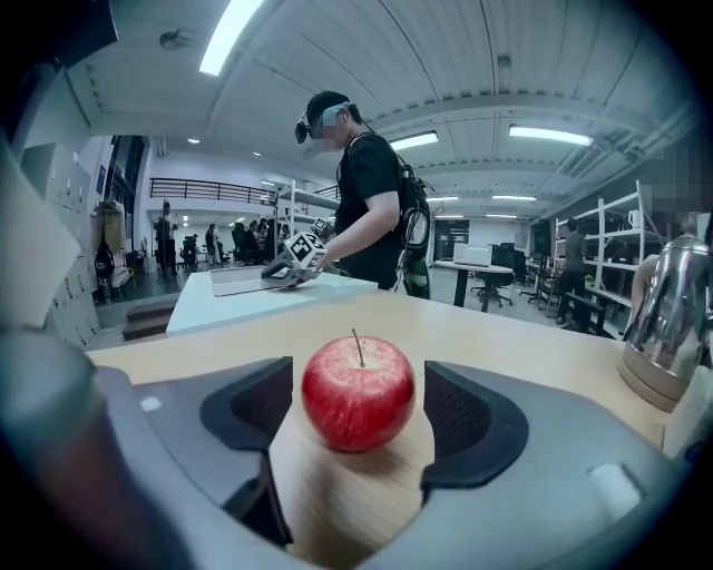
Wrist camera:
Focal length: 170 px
which is deeper the point at x=291, y=264 or the point at x=230, y=312
=> point at x=291, y=264
which is deeper the point at x=208, y=314 or the point at x=284, y=233
=> point at x=284, y=233
which is deeper the point at x=221, y=296 or the point at x=230, y=173
=> point at x=230, y=173
What depth would a depth sensor at the camera report for the point at x=255, y=135, in centimeters? Just the number.
=> 216.0
Find the distance between the point at x=291, y=264 and the point at x=230, y=312. Give it in centimeters. Just the number.
=> 19.5
